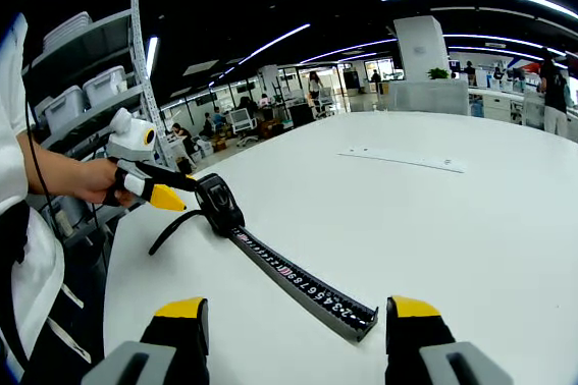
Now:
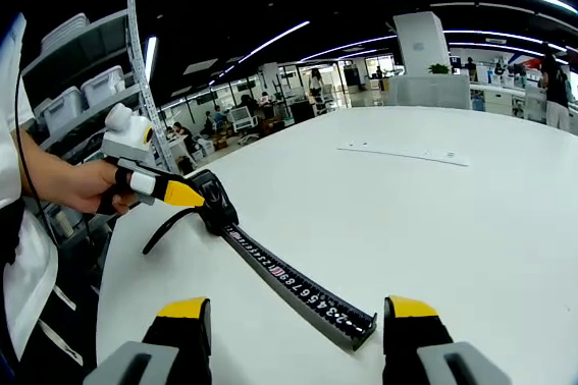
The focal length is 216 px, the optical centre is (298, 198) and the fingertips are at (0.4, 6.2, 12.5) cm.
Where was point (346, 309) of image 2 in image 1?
[350, 304]
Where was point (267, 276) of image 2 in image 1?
[275, 275]
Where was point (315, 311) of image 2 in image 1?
[322, 306]
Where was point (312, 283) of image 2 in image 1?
[318, 282]
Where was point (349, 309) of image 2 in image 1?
[353, 304]
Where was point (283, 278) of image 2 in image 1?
[291, 277]
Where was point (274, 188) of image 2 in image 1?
[278, 192]
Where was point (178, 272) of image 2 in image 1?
[185, 272]
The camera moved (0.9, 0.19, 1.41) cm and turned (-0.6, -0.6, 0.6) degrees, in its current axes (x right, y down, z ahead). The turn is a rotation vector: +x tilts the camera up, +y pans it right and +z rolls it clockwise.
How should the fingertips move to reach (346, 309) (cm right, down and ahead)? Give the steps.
Same point in image 1: (350, 304)
Lens distortion: too large to triangulate
Depth ~ 13.6 cm
Right of the camera ~ 3.3 cm
Down from the camera ~ 7.9 cm
From the fingertips = (right, down, depth) - fingertips = (3.3, 7.9, 13.6) - (0.4, 6.2, 12.5) = (2.9, 1.7, 1.1) cm
Between the fingers? maybe
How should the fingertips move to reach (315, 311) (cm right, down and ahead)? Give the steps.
Same point in image 1: (322, 306)
Lens distortion: too large to triangulate
Depth ~ 14.2 cm
Right of the camera ~ 1.2 cm
Down from the camera ~ 8.2 cm
From the fingertips = (right, down, depth) - fingertips = (1.2, 8.2, 14.2) - (0.4, 6.2, 12.5) = (0.8, 2.0, 1.7) cm
Between the fingers? no
